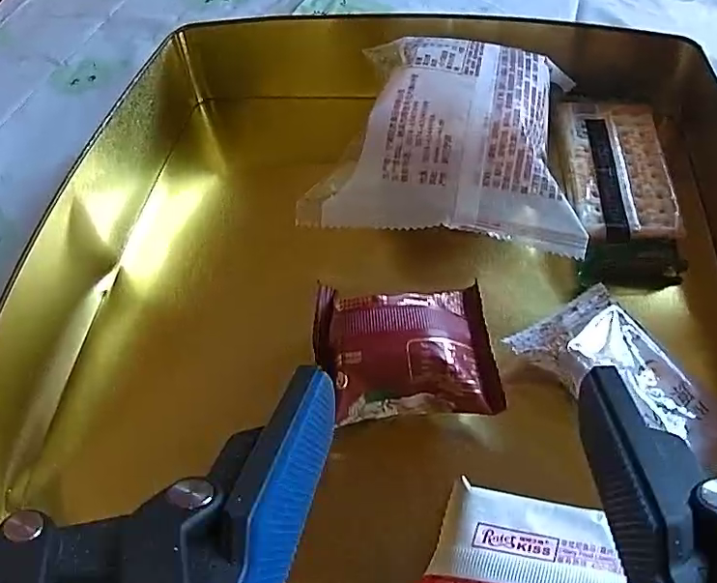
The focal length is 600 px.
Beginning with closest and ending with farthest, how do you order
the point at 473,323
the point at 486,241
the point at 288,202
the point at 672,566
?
the point at 672,566, the point at 473,323, the point at 486,241, the point at 288,202

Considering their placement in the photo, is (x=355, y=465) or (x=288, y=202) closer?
(x=355, y=465)

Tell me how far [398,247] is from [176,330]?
10.1 centimetres

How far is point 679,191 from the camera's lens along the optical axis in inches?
9.85

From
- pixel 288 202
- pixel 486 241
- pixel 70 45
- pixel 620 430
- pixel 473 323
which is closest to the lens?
pixel 620 430

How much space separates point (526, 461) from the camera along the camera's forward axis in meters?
0.19

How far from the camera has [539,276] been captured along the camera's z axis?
0.780ft

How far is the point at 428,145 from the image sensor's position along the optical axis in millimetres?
211

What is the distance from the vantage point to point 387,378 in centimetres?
18.7

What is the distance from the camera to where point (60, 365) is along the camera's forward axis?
228mm

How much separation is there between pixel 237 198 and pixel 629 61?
0.21 m

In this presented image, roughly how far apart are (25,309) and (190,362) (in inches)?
2.78

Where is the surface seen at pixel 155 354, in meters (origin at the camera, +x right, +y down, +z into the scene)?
(-0.085, 0.027, 0.237)

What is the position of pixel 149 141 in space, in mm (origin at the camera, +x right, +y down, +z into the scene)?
(-108, -72, 283)

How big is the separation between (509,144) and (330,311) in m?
0.09

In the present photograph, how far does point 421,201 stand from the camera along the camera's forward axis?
0.706ft

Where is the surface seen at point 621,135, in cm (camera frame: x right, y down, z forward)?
(12.2, -7.1, 25.0)

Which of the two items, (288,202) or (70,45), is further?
(70,45)

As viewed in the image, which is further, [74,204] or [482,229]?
[74,204]

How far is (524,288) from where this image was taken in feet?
0.77

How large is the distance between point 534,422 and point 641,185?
0.373ft

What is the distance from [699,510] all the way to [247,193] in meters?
0.25

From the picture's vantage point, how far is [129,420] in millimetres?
220
